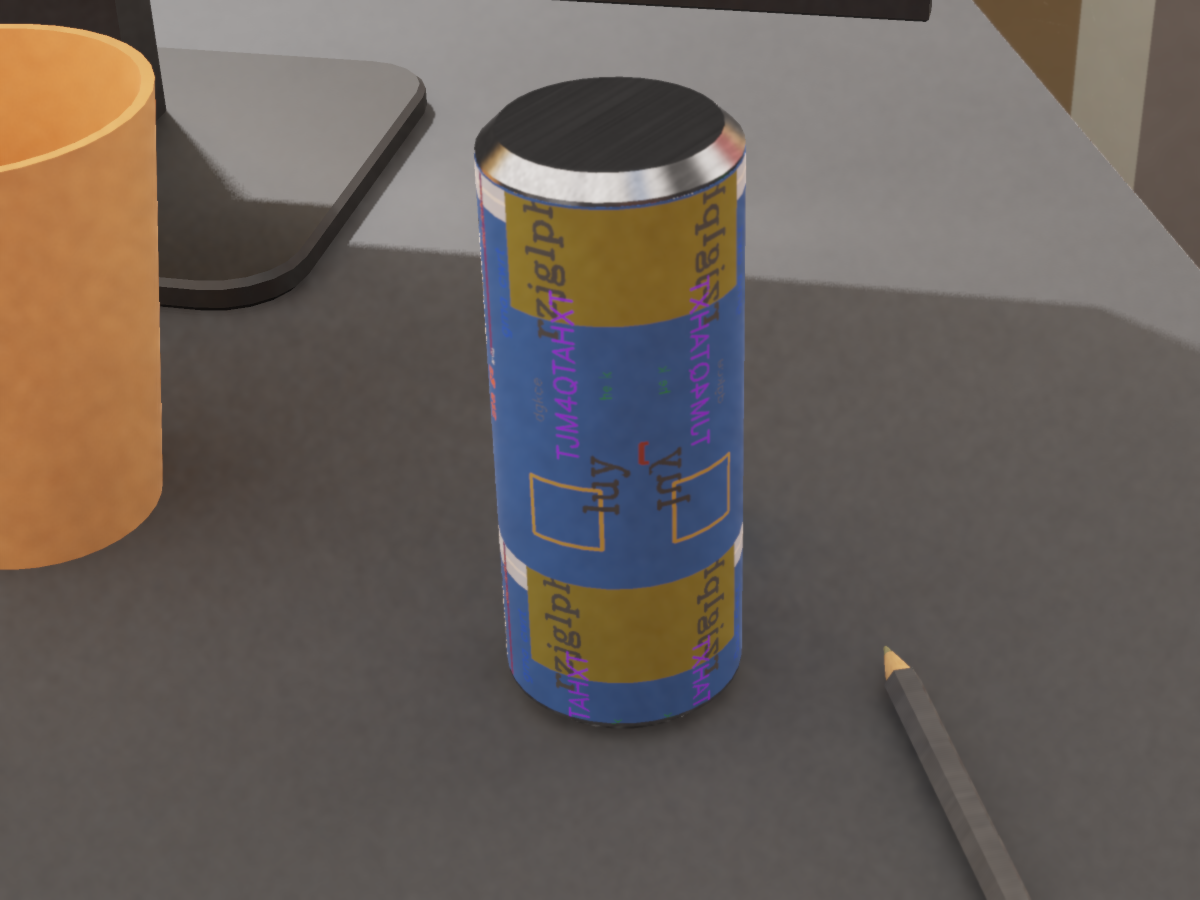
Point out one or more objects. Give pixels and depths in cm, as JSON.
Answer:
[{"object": "can", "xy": [617, 392], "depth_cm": 41.9}]

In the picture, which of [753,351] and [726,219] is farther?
[753,351]

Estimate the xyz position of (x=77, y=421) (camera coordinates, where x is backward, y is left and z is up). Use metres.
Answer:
(-0.508, 0.124, 0.007)

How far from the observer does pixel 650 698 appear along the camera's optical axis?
462mm

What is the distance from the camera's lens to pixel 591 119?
41.8 centimetres

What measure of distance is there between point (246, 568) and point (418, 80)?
27.5 centimetres

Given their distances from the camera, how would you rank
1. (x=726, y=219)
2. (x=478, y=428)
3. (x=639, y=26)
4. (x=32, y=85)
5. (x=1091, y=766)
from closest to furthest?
(x=726, y=219)
(x=1091, y=766)
(x=32, y=85)
(x=478, y=428)
(x=639, y=26)

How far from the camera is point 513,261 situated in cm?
41.2

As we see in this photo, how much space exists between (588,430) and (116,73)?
17.3 cm

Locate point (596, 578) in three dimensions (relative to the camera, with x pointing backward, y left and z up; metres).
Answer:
(-0.444, 0.001, -0.027)

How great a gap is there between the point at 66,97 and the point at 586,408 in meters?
0.189

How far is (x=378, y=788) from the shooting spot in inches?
17.99

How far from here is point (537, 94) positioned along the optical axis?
1.408ft

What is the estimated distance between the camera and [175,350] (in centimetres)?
61.6

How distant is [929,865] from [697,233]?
136 mm

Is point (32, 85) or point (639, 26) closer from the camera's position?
point (32, 85)

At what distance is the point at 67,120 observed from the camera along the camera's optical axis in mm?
536

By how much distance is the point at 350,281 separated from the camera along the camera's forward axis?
0.648 meters
